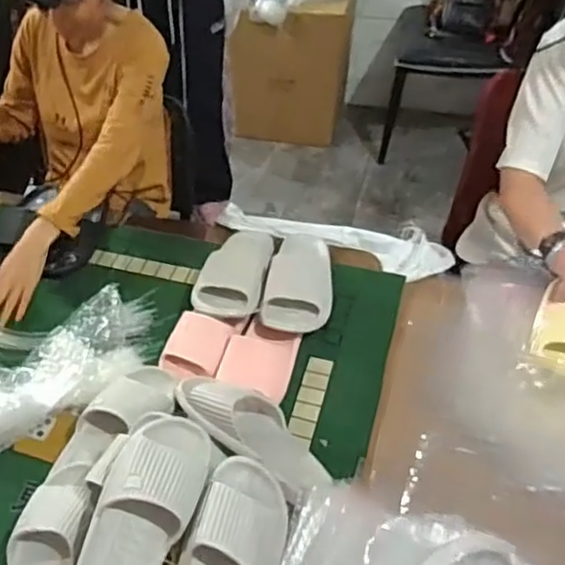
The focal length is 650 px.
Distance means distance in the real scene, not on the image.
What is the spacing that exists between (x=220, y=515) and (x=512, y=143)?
34.70 inches

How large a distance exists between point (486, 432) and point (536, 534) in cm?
14.3

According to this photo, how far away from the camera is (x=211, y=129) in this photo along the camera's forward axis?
75.45 inches

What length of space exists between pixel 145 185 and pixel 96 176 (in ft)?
0.901

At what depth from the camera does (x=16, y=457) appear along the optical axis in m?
0.901

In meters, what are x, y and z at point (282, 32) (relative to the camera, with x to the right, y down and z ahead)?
(-0.019, -0.810, 2.212)

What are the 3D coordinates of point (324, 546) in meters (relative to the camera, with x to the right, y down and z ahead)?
(0.044, 0.304, 0.741)

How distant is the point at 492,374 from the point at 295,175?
1454 millimetres

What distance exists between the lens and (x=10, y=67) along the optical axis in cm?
133.9

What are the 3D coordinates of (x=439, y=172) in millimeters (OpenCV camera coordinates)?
(512, -366, 2361)

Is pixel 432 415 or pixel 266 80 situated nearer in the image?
pixel 432 415

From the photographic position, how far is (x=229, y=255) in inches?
43.78

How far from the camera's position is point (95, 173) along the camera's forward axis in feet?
3.707

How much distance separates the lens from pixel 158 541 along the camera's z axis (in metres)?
0.699

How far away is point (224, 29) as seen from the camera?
5.783 ft

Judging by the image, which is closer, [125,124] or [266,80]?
[125,124]

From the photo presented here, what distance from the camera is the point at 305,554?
2.407 ft

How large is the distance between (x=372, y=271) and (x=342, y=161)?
128.7 centimetres

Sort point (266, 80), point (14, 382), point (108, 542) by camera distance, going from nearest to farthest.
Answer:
1. point (108, 542)
2. point (14, 382)
3. point (266, 80)

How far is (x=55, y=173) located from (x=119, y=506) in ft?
3.022

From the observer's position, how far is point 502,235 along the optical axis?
1.297 m

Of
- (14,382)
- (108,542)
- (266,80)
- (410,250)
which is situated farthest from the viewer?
(266,80)

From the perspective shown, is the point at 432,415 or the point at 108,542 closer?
the point at 108,542
